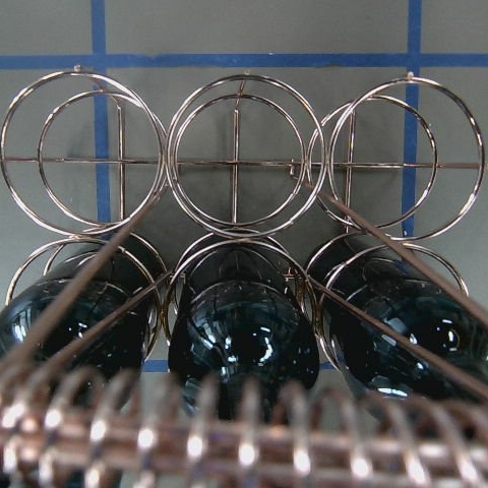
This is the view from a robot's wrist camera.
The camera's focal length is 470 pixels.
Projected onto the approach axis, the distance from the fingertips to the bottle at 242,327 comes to 1.9 in.
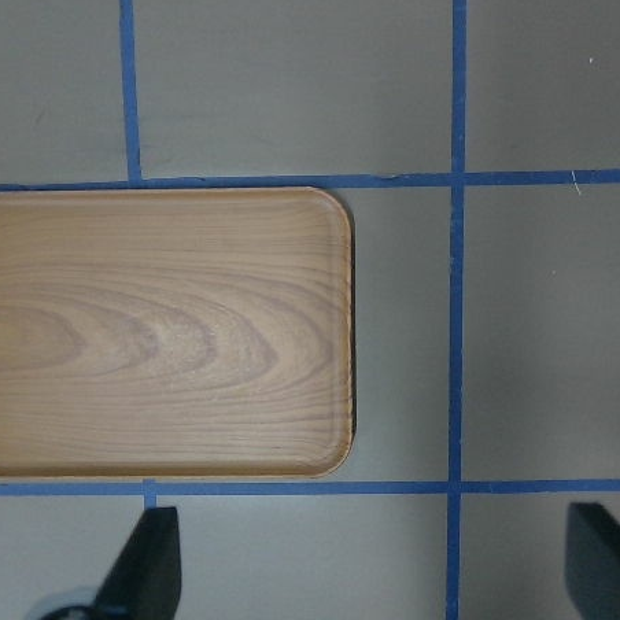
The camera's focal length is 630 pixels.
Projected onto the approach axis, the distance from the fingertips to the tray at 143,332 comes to 13.2 in.
